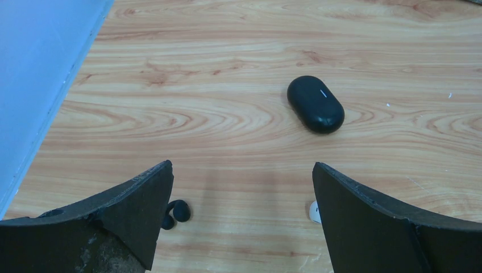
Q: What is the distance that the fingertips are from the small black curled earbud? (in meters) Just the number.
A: 0.087
